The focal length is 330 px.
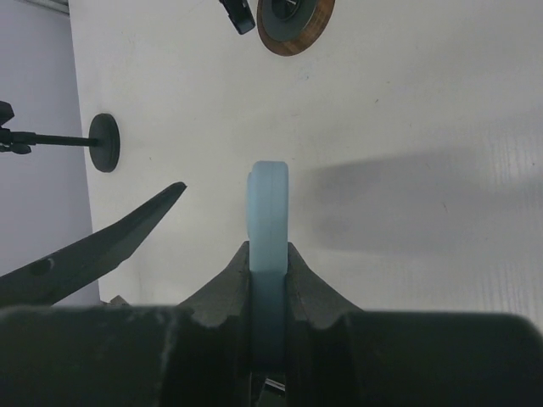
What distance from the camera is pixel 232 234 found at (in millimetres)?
410

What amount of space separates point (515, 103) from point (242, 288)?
22.2 cm

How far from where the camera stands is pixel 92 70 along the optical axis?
66.1cm

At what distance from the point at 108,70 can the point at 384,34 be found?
541 mm

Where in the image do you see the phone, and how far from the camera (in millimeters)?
(268, 212), 103 millimeters

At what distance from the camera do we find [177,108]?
0.467 m

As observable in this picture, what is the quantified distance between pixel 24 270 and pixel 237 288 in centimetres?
11.9

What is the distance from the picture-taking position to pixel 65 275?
6.07 inches

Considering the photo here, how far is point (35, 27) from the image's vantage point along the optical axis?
73.7 centimetres

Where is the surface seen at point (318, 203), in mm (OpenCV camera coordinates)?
(44, -5, 319)

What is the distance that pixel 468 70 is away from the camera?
0.226 metres

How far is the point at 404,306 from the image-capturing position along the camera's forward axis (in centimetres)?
26.9

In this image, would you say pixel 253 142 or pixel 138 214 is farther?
pixel 253 142

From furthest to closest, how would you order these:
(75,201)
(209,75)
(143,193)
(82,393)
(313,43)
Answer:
(75,201)
(143,193)
(209,75)
(313,43)
(82,393)

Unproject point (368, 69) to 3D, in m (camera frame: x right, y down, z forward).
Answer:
(0.080, -0.115, 0.275)

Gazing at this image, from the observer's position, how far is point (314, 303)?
0.079m

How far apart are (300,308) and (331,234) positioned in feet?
0.798

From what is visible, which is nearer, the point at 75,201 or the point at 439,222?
the point at 439,222
